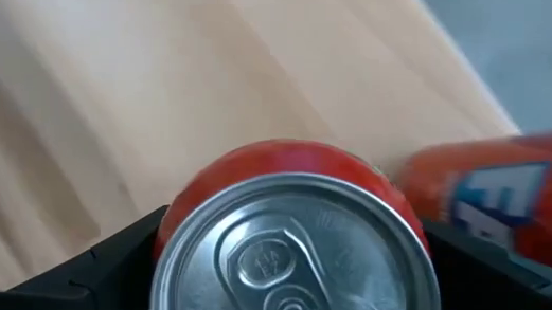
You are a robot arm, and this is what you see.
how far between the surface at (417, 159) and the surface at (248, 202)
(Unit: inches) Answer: Around 5.7 inches, point to point.
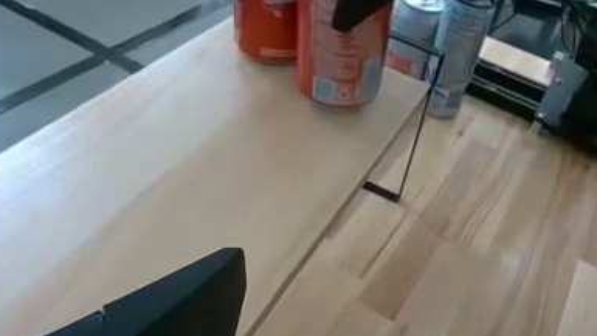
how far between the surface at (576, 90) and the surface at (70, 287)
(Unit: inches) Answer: Around 23.8 inches, point to point.
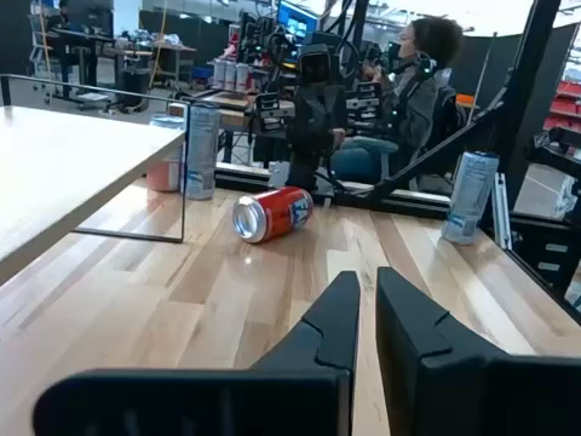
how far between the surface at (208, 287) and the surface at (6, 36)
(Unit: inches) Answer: Around 225.8 inches, point to point.
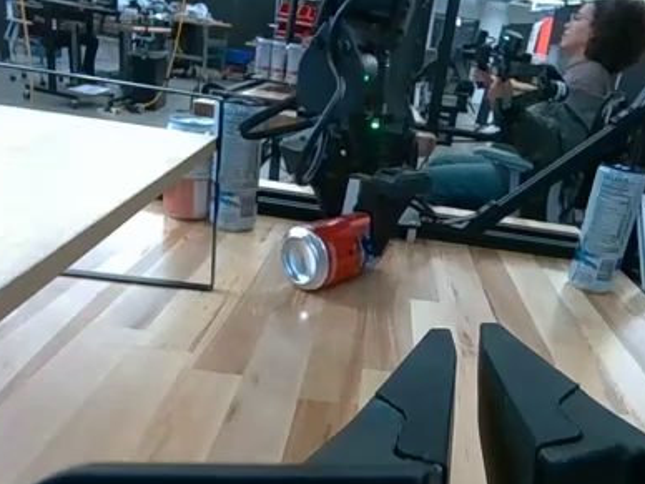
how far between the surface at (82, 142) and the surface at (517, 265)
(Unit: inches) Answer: Around 20.6 inches, point to point.
